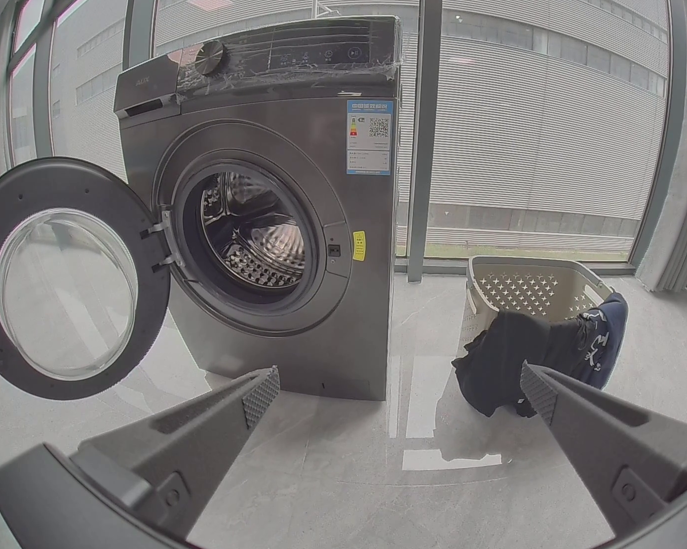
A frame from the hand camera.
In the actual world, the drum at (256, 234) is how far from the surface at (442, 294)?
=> My estimate is 79.1 cm.
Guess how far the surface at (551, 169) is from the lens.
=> The camera is 90.6 cm from the surface at (551, 169).
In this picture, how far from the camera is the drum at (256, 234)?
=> Close to 81.3 cm.
